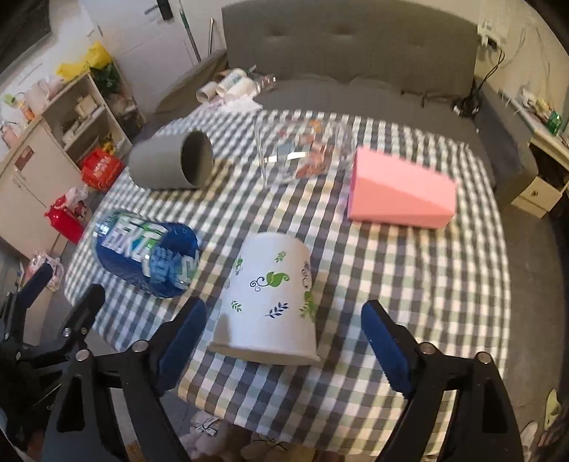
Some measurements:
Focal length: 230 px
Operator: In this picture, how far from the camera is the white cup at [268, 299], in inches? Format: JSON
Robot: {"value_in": 4.8}
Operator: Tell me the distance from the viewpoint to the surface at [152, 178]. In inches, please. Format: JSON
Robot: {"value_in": 9.3}
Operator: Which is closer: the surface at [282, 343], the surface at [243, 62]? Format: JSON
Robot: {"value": "surface at [282, 343]"}
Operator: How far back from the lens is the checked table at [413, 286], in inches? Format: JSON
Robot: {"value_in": 6.5}
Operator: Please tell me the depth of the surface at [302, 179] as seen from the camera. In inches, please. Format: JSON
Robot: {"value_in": 9.7}
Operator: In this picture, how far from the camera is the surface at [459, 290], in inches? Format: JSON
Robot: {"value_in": 6.1}
